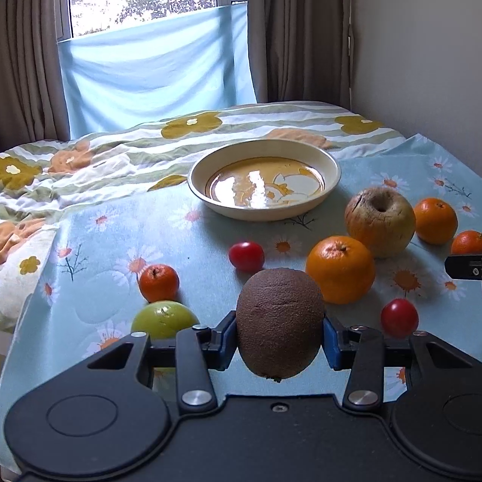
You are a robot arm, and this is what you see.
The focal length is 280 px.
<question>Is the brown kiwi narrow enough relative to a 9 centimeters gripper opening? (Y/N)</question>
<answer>Y</answer>
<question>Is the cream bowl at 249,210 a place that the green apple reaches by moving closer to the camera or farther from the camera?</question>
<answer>farther</answer>
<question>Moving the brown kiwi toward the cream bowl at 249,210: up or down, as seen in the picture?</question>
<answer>up</answer>
